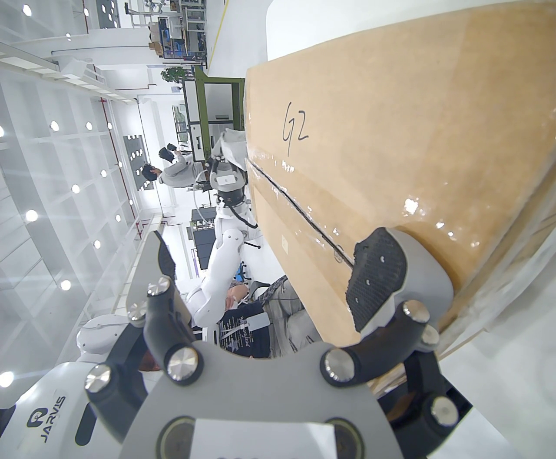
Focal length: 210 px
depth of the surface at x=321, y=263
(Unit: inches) 6.9 inches
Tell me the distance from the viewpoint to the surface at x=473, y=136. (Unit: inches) 2.4 inches
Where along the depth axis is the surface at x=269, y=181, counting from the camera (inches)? 10.2 inches
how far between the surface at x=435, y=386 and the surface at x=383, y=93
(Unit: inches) 4.5 inches
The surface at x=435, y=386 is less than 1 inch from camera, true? No
